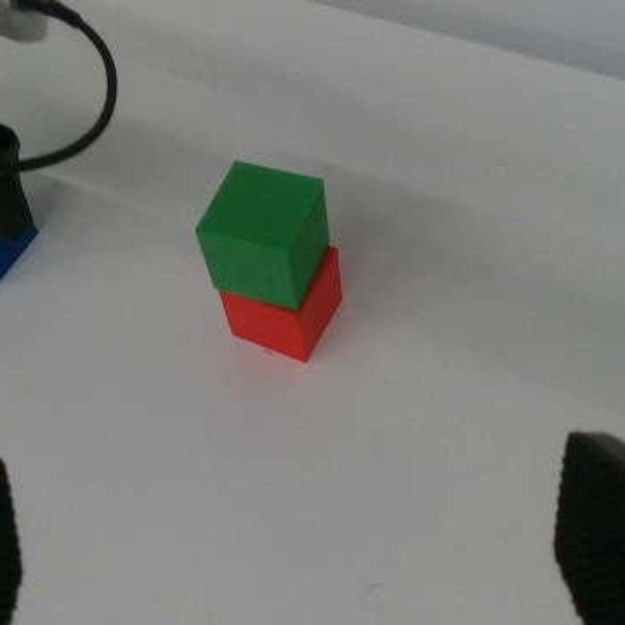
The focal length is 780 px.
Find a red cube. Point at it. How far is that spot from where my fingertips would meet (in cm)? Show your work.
Where the fingertips would meet: at (295, 528), depth ≈ 11.9 cm
Red cube: at (280, 328), depth ≈ 42.6 cm
Forward = object depth − fingertip depth = 42.6 − 11.9 = 30.7 cm
Right of the fingertips ≈ 1.1 cm
Down from the fingertips ≈ -2.5 cm
Straight-line distance = √(forward² + right² + down²) = √(30.7² + 1.1² + (-2.5)²) = 30.8 cm
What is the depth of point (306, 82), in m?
0.569
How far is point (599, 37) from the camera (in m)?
0.580
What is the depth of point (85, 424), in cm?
43.5
